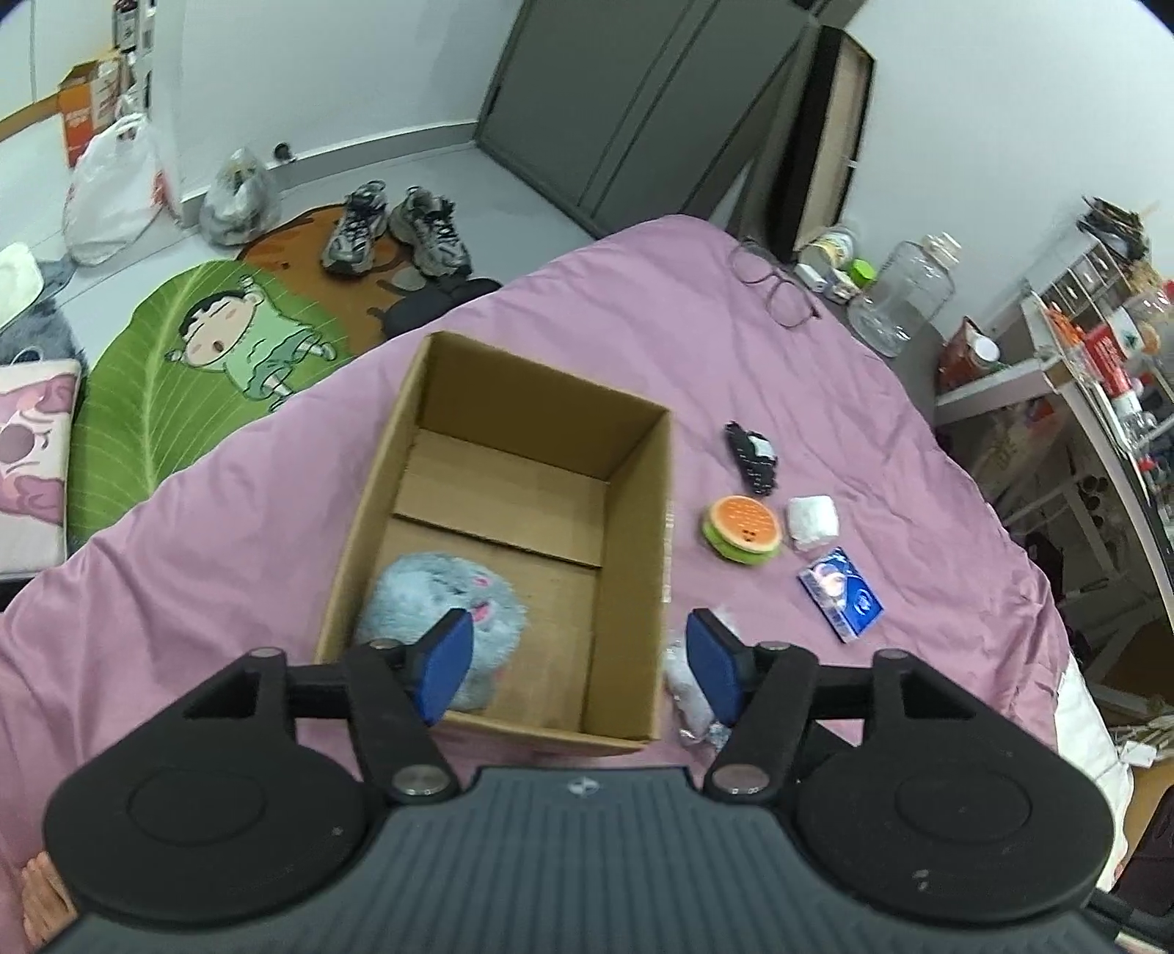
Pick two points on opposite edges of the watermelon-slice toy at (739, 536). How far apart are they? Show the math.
Actual span ~ 5.2 cm
Edge pixels: (733, 561), (750, 497)
Span in pixels = sqrt((750 - 733)**2 + (561 - 497)**2) = 66 px
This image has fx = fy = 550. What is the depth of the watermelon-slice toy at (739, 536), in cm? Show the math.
Depth = focal length * actual span / span in pixels = 550 * 5.2 / 66 = 43.3 cm
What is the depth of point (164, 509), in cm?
26.4
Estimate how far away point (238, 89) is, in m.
0.74
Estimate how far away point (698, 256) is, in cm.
60.8
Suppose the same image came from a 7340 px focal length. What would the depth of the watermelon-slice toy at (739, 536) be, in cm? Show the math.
Depth = focal length * actual span / span in pixels = 7340 * 5.2 / 66 = 578.3 cm
